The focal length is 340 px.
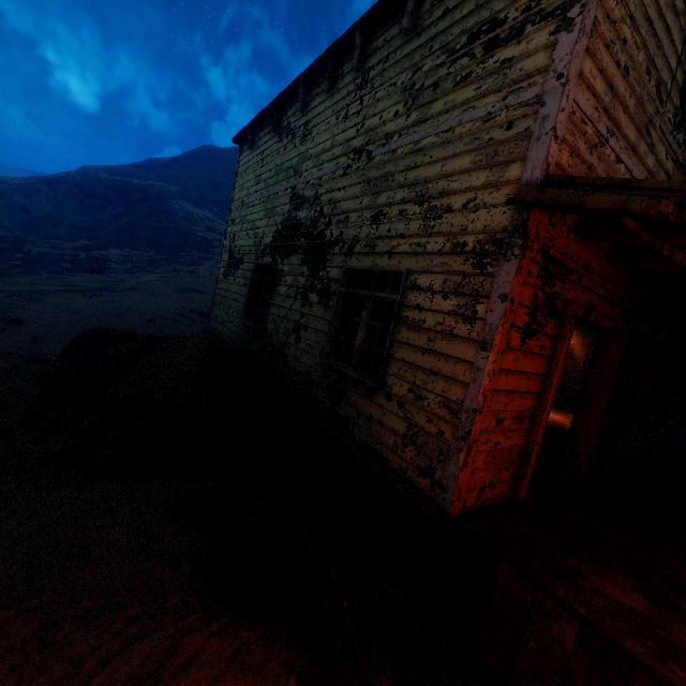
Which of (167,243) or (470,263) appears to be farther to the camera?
(167,243)

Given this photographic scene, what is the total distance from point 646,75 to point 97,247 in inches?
1258

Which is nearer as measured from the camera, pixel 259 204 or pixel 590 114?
pixel 590 114

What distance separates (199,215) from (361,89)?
33.5m

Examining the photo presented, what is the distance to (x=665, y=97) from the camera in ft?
13.5

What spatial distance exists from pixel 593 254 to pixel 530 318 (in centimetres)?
130

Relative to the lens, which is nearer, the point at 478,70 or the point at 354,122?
the point at 478,70

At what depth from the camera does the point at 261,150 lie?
918 centimetres

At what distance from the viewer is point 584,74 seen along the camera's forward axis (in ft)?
10.1

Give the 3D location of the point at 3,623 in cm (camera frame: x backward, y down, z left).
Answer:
(-248, 203, 246)

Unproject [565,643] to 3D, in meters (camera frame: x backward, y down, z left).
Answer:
(-2.45, 2.15, -1.59)

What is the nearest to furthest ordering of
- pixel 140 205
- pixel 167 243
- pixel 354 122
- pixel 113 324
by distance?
pixel 354 122, pixel 113 324, pixel 167 243, pixel 140 205

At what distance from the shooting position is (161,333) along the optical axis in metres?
13.8

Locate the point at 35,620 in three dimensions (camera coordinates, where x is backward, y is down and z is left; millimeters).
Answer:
(-2547, 2057, 2280)

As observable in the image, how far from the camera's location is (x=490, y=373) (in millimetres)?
3188

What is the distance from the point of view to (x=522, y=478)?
3.93m

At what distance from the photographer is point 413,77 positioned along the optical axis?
14.8ft

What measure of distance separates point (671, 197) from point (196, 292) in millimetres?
20022

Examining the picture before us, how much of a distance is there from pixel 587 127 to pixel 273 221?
6.08 m

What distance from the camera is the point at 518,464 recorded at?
3.97 m

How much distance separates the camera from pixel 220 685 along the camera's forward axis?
238 cm

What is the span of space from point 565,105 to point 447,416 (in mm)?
2973

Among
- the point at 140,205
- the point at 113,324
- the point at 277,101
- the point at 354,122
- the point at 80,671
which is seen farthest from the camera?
the point at 140,205
